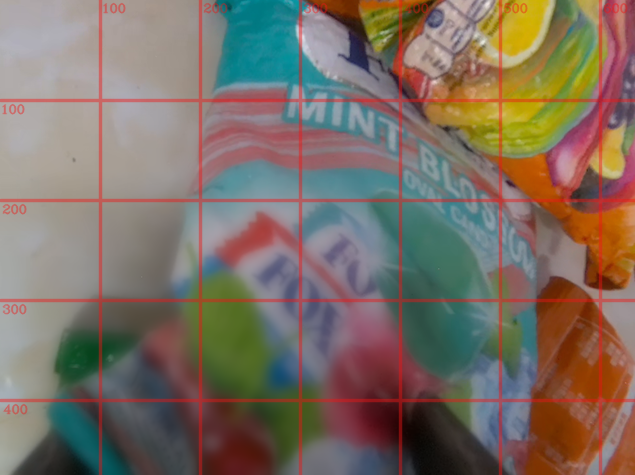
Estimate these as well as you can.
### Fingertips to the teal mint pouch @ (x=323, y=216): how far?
1.7 inches.

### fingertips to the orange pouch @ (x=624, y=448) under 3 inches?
No.

